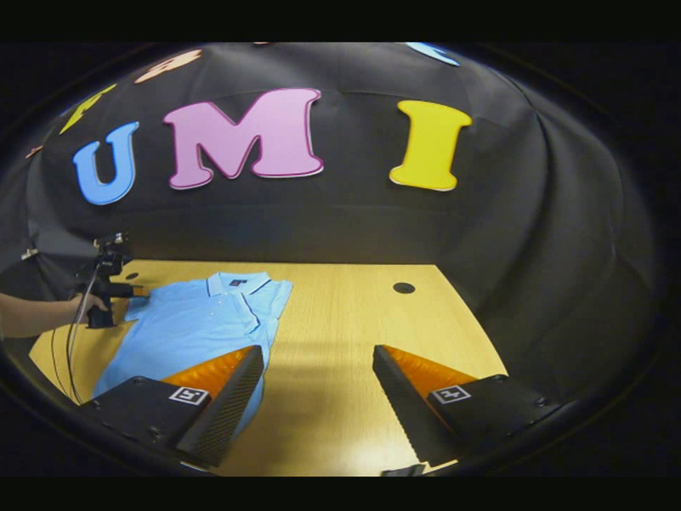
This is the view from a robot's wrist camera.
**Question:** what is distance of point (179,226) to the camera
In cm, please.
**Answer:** About 52.5 centimeters from the camera.

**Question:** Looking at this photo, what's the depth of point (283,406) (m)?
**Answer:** I'd say 0.225 meters.

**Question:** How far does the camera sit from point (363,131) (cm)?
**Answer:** Around 38.1 centimeters.

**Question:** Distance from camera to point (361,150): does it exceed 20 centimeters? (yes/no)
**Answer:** yes

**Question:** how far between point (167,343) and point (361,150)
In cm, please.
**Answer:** Roughly 62.7 centimeters in a straight line.

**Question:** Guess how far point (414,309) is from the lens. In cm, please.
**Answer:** Looks like 46.0 centimeters.

